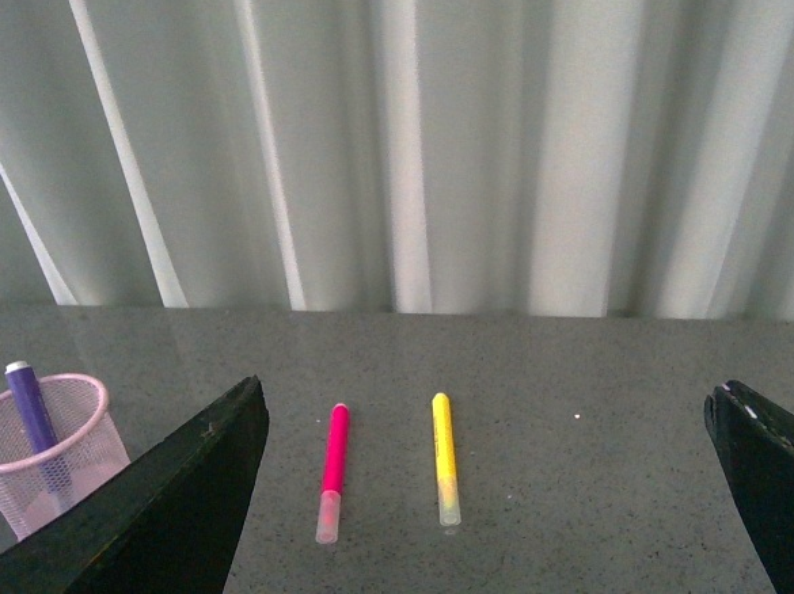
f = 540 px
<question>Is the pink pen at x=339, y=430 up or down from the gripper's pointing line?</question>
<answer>down</answer>
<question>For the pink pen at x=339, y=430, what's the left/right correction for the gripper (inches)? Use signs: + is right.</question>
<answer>-3.6</answer>
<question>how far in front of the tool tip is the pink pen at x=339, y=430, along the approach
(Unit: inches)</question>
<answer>10.4</answer>
